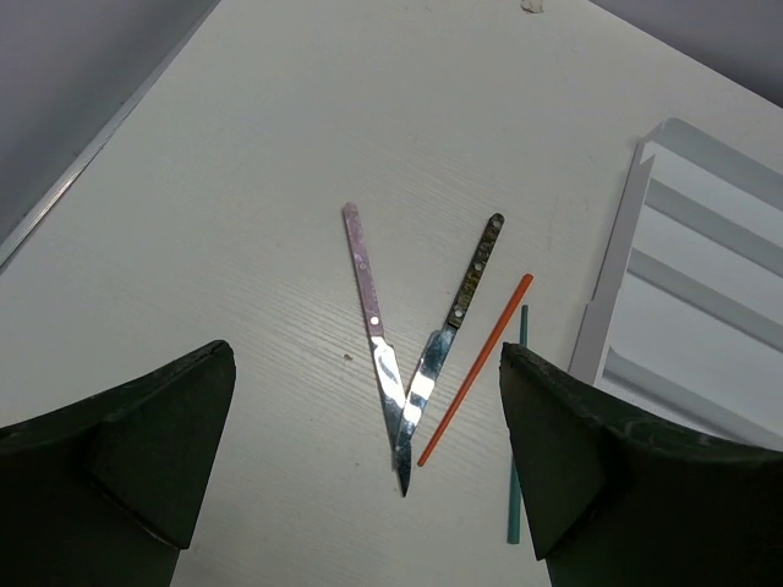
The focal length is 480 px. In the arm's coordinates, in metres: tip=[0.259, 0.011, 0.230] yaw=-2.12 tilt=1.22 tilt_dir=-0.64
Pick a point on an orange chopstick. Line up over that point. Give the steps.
Orange chopstick: pixel (480, 362)
Going straight down, the gripper lands at: (306, 413)
Offset right in the image ≈ 0.139 m
Offset up in the image ≈ 0.044 m
Image right, in the arm's axes = (cos(yaw), sin(yaw)) = (cos(-2.12), sin(-2.12)) = (-0.522, -0.853)
Image up, in the arm's axes = (-sin(yaw), cos(yaw)) = (0.853, -0.522)
Move = offset right × image right + offset up × image up = 0.139 × (-0.522, -0.853) + 0.044 × (0.853, -0.522) = (-0.035, -0.142) m
Goal = tip + move = (0.259, 0.011) + (-0.035, -0.142) = (0.224, -0.131) m
Length of the move = √((-0.035)² + (-0.142)²) = 0.146 m
Already lined up (within 0.02 m)? 0.146 ≥ 0.02, so no
